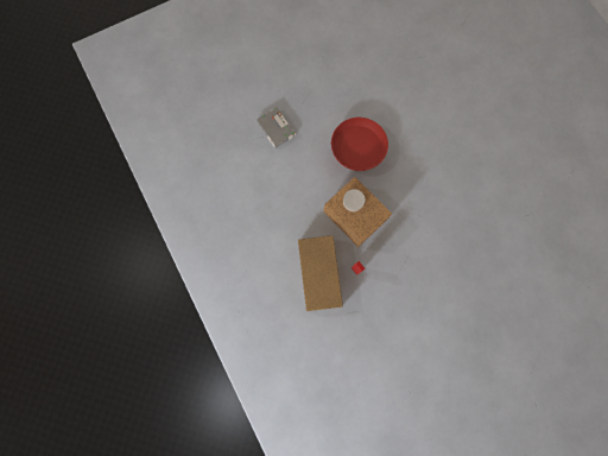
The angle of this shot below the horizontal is 78°.
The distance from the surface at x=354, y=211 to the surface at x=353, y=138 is 5 inches.
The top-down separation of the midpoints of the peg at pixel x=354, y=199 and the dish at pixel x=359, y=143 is 4 inches.
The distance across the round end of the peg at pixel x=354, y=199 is 1 inch.
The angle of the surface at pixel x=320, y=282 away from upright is 90°.
